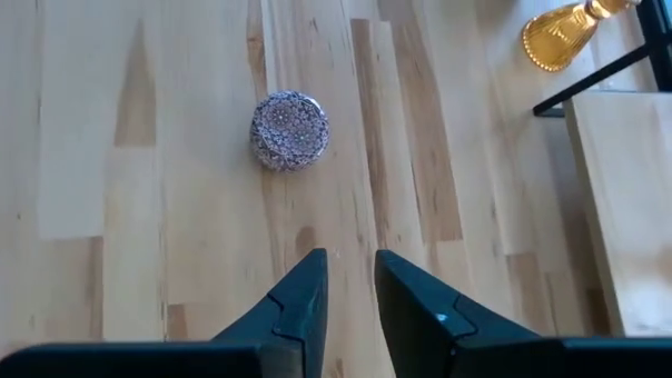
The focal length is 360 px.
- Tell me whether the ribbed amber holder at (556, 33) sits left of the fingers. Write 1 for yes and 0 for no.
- 0
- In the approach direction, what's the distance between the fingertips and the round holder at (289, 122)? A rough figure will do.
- Around 0.19 m to go.
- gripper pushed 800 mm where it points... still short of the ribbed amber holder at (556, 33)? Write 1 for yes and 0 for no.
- 0
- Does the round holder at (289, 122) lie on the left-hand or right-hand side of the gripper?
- I'd say left.
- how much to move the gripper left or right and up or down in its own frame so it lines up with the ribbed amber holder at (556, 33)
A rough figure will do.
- Shift 0.25 m right and 0.09 m up.
